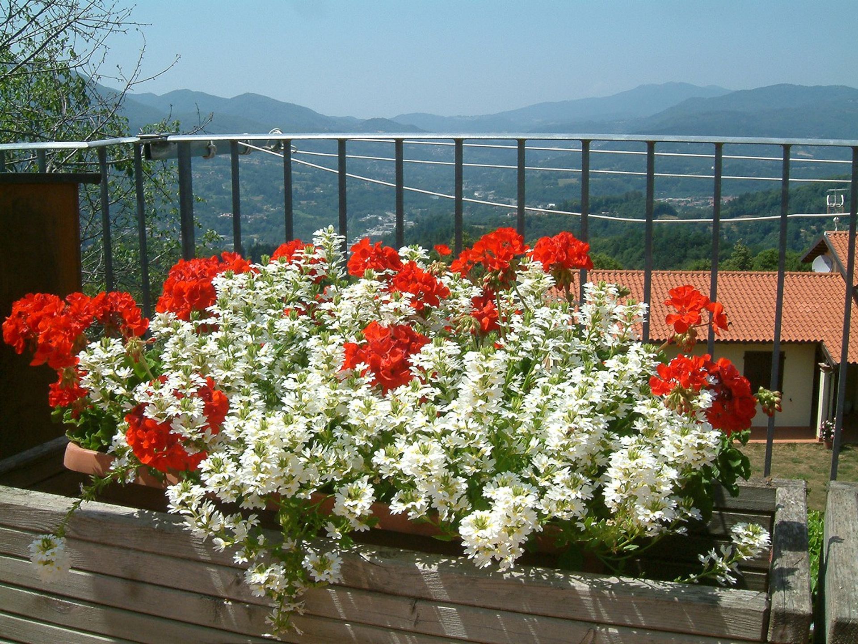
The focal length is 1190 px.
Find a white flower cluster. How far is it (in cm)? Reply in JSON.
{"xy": [421, 429], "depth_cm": 154.4}
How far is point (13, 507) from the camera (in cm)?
174.1
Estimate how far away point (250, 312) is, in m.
1.836
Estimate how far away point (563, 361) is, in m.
1.714
